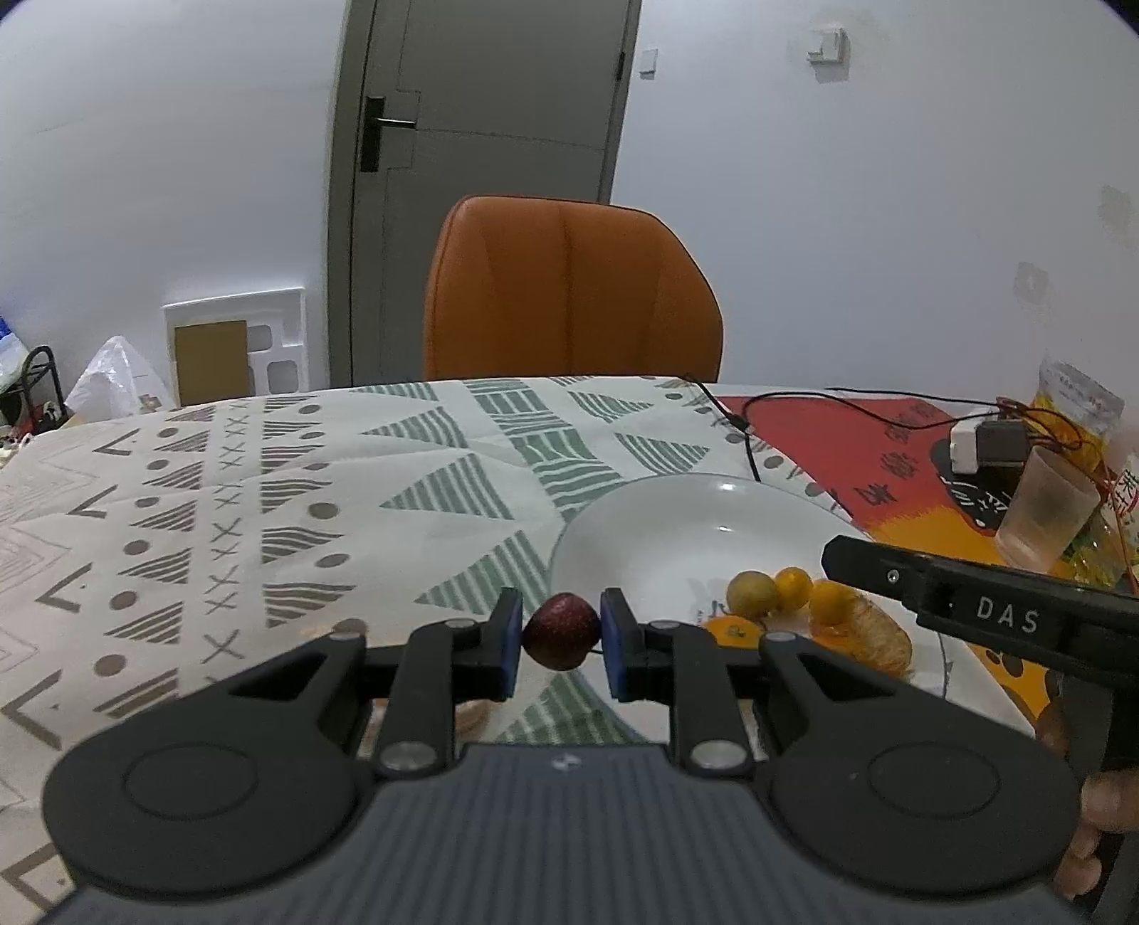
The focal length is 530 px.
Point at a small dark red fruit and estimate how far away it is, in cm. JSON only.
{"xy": [561, 634], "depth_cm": 12.6}
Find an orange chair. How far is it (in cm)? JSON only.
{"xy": [570, 292], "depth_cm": 75.8}
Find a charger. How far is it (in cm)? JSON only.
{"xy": [987, 445], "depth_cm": 46.5}
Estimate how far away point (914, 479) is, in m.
0.463
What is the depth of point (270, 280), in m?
1.330
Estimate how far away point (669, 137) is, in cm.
126.5
